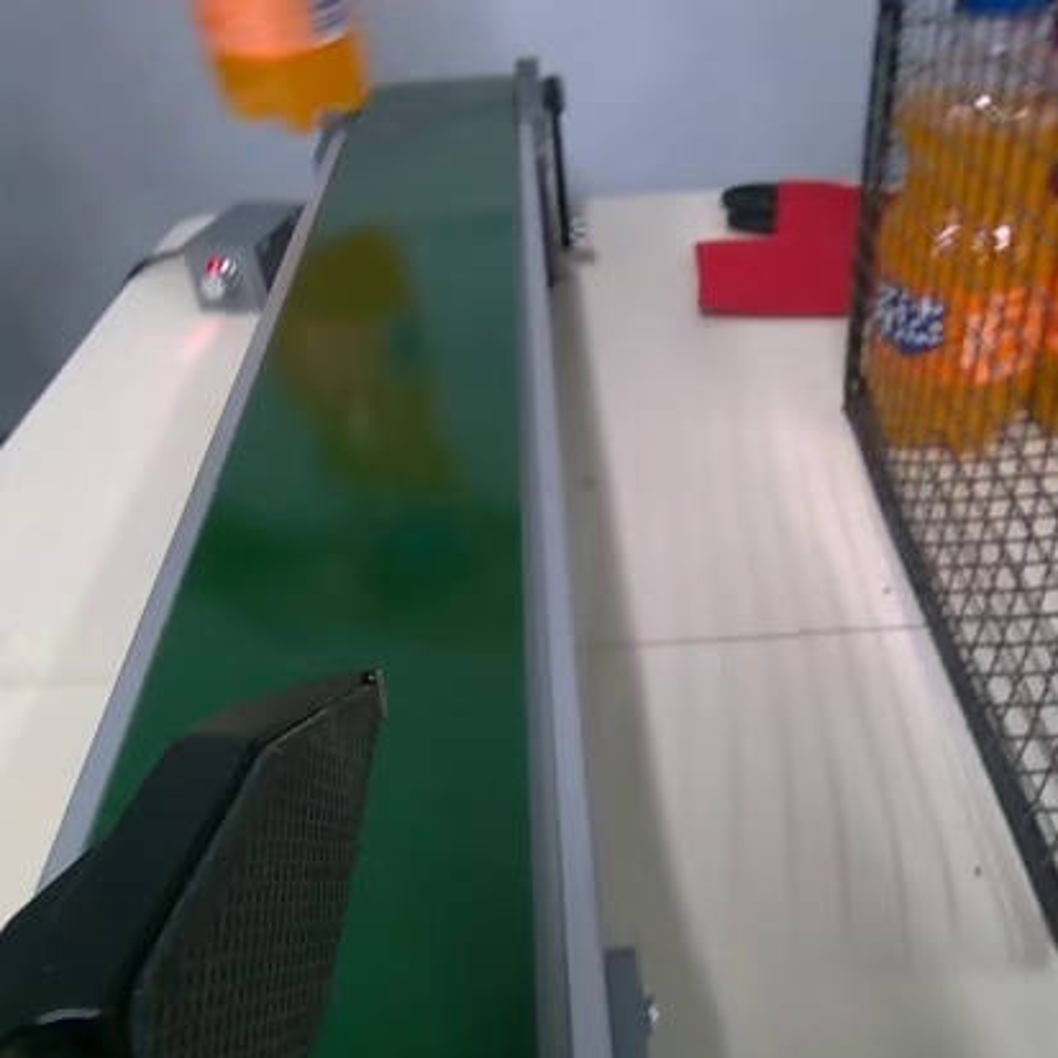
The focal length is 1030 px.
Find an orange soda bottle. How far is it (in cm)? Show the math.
Position in the image: (285, 57)
Edge pixels: (213, 65), (362, 65)
Span in the image = 362 - 213 = 149 px
Physical span: about 6.0 cm
Depth = focal length * physical span / span in the image = 1030 * 6.0 / 149 = 41.5 cm
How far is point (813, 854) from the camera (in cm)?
25.4
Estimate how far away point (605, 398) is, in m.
0.435
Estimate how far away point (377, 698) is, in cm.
10.0
